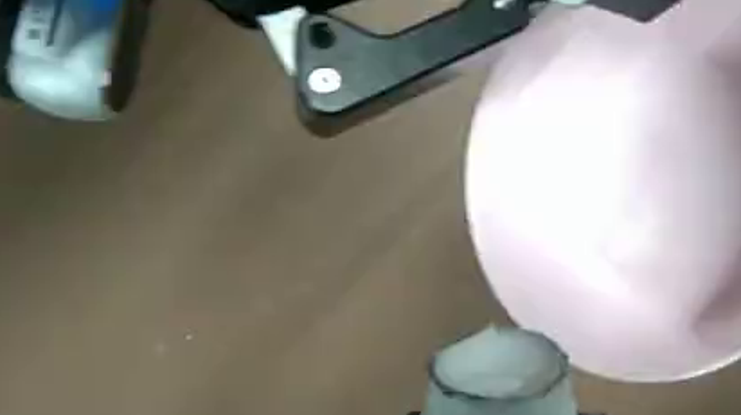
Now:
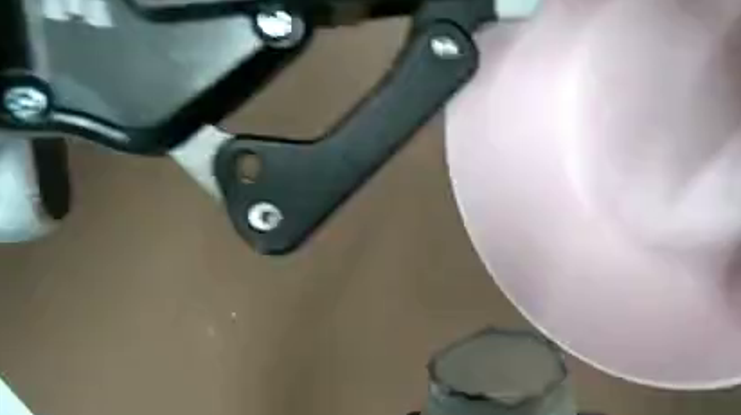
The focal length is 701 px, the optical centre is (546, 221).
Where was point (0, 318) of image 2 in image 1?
out of view
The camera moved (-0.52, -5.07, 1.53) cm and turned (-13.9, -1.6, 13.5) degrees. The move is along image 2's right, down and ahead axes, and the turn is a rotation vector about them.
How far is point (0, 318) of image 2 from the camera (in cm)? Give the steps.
Same point in image 1: out of view, so can't triangulate
Depth ≈ 58.9 cm
